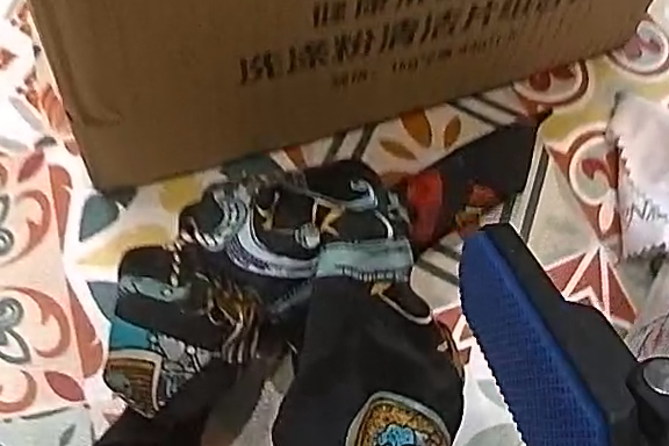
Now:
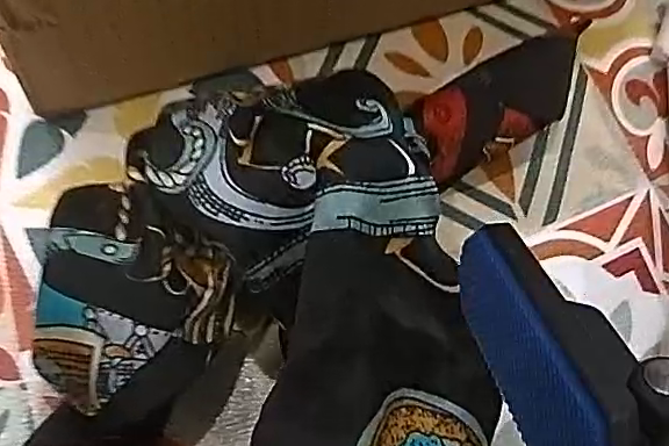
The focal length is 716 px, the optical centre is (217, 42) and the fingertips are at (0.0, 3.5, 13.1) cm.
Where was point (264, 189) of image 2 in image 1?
[282, 246]
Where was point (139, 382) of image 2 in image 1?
[188, 391]
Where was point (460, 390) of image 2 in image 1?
[430, 396]
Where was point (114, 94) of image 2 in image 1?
[159, 174]
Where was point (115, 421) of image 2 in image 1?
[168, 422]
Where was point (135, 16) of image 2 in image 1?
[180, 114]
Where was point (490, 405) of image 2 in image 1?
[453, 410]
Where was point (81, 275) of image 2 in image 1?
[146, 311]
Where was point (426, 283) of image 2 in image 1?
[402, 316]
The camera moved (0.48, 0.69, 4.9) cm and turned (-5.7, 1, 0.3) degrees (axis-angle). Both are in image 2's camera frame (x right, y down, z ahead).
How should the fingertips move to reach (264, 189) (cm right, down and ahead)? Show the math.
Same point in image 1: (282, 246)
Lens distortion: too large to triangulate
Estimated depth: about 12.7 cm
Right of the camera = (x - centre x) * depth / focal length = (264 - 217) * 12.7 / 716 = 0.8 cm
Down from the camera = (y - centre y) * depth / focal length = (189 - 42) * 12.7 / 716 = 2.6 cm
Offset = (right, down, depth) - fingertips = (0.8, 2.6, 12.7) - (0.0, 3.5, 13.1) = (0.8, -0.9, -0.4) cm
Is that point where the fingertips would close? yes
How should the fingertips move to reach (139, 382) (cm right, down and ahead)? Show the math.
Same point in image 1: (188, 391)
Lens distortion: too large to triangulate
Estimated depth: about 11.9 cm
Right of the camera: about -1.4 cm
Down from the camera: about 6.2 cm
Offset = (right, down, depth) - fingertips = (-1.4, 6.2, 11.9) - (0.0, 3.5, 13.1) = (-1.4, 2.7, -1.2) cm
Is that point where the fingertips would close? no
